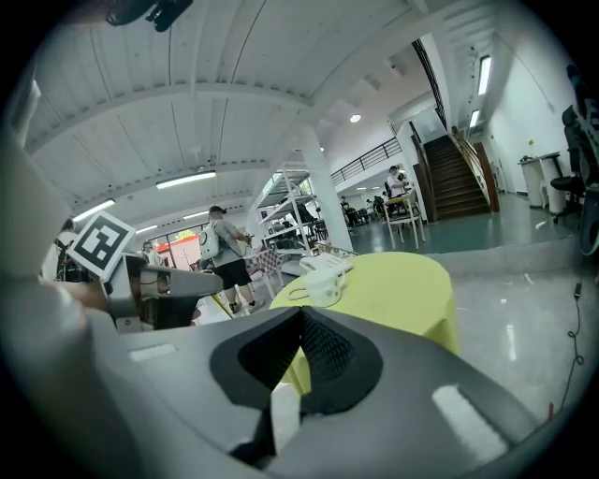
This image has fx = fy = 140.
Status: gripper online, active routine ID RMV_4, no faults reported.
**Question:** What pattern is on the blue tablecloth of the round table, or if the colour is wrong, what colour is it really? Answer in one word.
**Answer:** Yellow

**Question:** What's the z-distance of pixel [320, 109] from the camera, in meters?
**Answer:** The depth is 1.68 metres.

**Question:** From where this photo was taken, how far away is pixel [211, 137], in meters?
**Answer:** I'd say 1.81 metres.

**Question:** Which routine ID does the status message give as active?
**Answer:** The active routine ID is RMV_4.

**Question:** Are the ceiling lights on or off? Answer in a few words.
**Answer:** They are on.

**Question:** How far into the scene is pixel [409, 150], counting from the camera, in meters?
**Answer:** I'd estimate 2.37 metres.

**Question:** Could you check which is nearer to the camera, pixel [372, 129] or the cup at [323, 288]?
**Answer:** The cup at [323, 288] sits closer.

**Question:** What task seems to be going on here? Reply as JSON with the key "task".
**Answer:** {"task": "using a gripper to handle items on a round table"}

